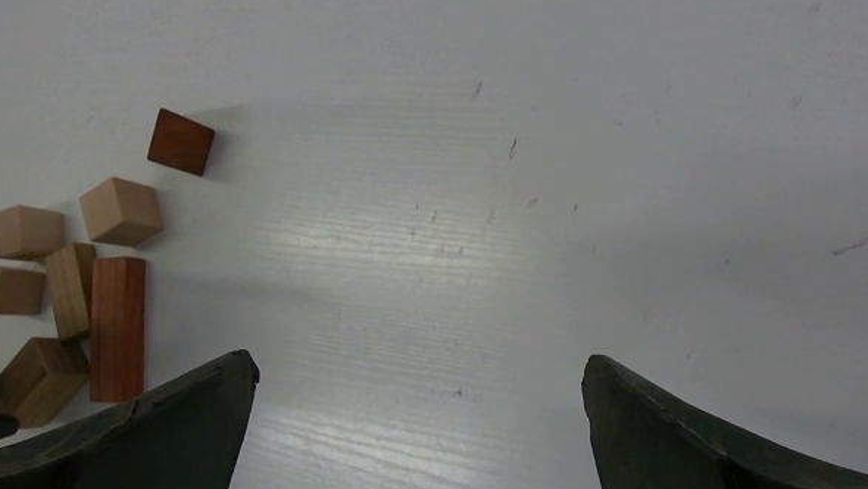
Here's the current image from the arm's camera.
Operator: If the gripper visits the reddish-brown block at 119,279 and then comes home, is the homeward part of the trip rightward as seen from the wrist camera? Return JSON.
Robot: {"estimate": "yes"}
Operator: Would a gripper nudging the reddish-brown block at 119,279 straight to the image's closest side edge push it left or right? Return JSON.
Robot: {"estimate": "left"}
Operator: If the gripper must move toward the tan block at 24,231, should it shift left or right in this view? Return JSON.
Robot: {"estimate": "left"}
Operator: Were the photo reflected across its horizontal midline, where would the tan block at 24,231 end up, left or right? Return JSON.
Robot: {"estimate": "left"}
